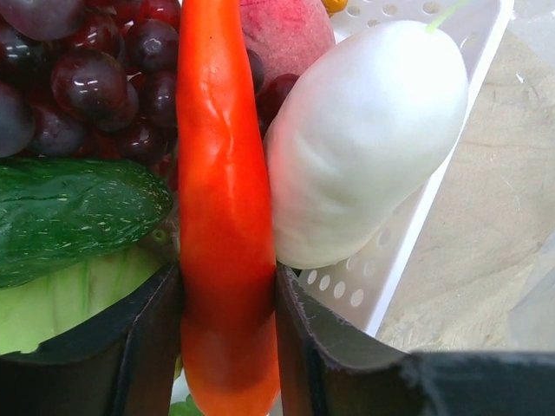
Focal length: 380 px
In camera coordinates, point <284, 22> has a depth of 6 inches.
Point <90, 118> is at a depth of 4 inches.
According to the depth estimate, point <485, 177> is 11 inches from the camera.
